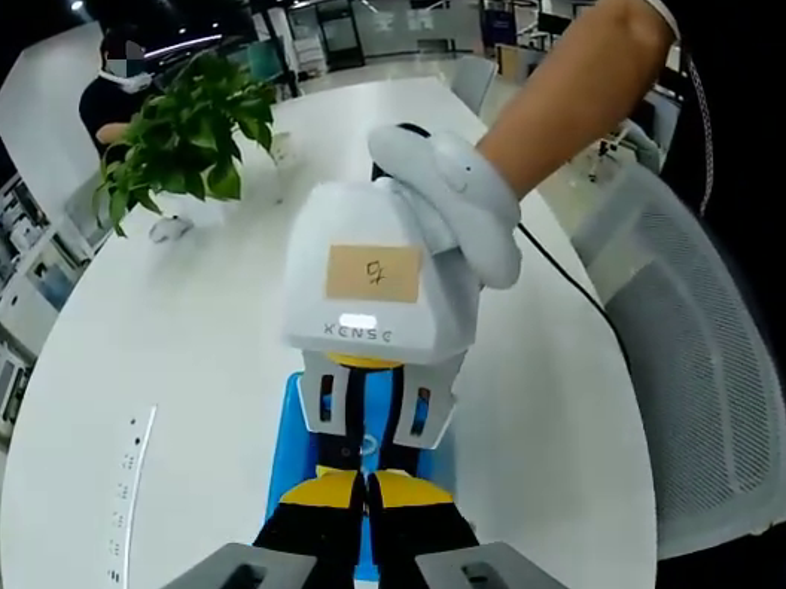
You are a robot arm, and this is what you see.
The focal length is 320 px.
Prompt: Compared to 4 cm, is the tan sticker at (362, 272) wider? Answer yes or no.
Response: no

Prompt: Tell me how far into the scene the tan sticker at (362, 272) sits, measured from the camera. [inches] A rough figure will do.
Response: Estimated at 3 in.

